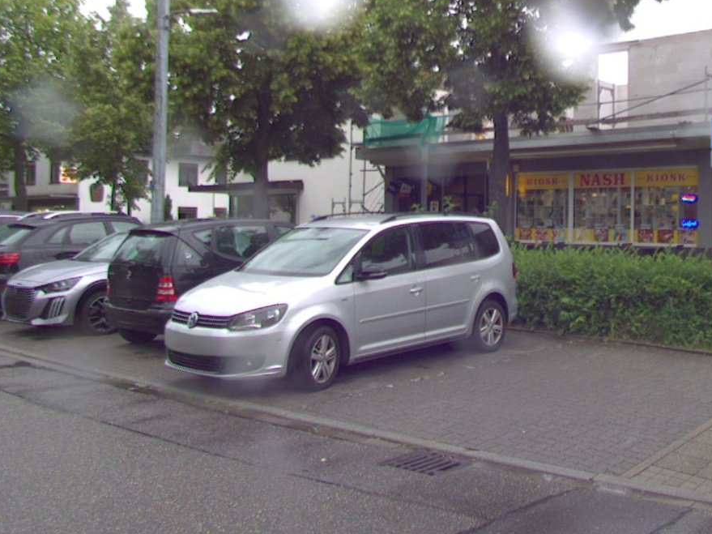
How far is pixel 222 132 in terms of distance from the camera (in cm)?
2487

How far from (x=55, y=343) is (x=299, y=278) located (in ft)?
16.4

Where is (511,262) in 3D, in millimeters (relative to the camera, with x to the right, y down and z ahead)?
(1919, -39, 9809)

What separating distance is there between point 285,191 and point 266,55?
47.0 ft

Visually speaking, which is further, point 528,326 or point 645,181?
point 645,181

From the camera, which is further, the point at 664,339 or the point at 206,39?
the point at 206,39

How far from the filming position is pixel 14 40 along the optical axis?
36955 millimetres

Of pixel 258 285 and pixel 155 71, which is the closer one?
pixel 258 285

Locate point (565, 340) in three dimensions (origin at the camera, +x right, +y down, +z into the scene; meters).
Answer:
(2.76, 0.95, 10.44)

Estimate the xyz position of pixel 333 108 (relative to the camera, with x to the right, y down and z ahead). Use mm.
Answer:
(-639, -4612, 24140)

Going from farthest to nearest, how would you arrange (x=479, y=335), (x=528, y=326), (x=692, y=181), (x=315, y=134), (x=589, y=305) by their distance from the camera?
(x=315, y=134)
(x=692, y=181)
(x=528, y=326)
(x=589, y=305)
(x=479, y=335)

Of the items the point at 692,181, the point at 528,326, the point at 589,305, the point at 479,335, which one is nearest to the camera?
the point at 479,335

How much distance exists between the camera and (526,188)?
24327 mm

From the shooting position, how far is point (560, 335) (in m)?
10.6

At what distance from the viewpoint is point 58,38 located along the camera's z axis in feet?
120

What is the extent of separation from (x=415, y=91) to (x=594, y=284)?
30.5ft

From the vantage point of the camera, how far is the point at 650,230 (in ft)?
70.0

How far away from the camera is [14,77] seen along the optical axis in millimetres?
34511

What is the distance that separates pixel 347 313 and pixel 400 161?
19456 mm

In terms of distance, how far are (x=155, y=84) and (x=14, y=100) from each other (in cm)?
1431

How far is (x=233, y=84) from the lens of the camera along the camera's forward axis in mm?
20984

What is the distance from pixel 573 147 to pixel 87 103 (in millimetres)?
21897

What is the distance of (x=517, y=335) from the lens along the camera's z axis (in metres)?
10.9
